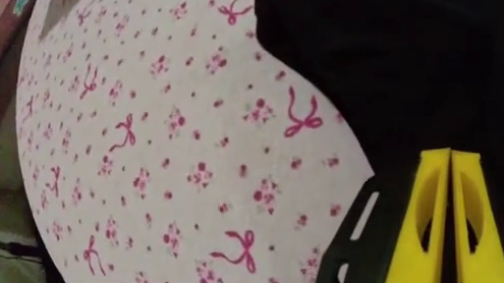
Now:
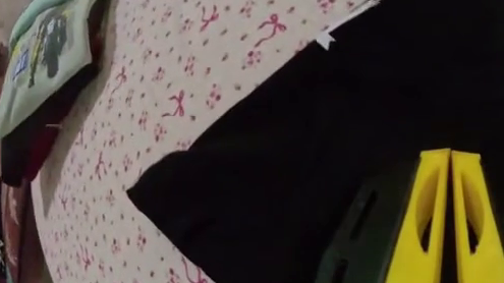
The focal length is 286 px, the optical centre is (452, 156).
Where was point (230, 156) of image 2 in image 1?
[423, 3]
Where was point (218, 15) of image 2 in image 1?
out of view
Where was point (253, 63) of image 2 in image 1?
out of view
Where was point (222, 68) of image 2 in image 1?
out of view
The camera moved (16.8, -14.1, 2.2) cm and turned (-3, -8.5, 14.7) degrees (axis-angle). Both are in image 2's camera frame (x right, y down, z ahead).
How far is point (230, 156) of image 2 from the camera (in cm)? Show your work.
Same point in image 1: (423, 3)
Lens distortion: too large to triangulate
Depth by eye ≈ 20.7 cm
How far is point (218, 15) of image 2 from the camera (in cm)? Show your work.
Same point in image 1: out of view, so can't triangulate
Depth by eye ≈ 25.4 cm
